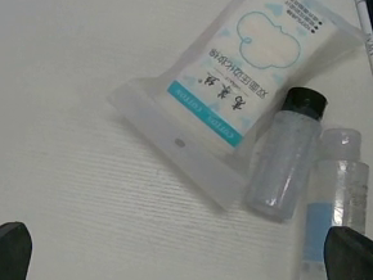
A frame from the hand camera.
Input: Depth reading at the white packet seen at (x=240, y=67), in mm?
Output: 343 mm
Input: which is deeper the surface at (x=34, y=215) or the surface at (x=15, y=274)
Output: The surface at (x=34, y=215)
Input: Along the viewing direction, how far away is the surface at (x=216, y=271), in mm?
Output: 352 mm
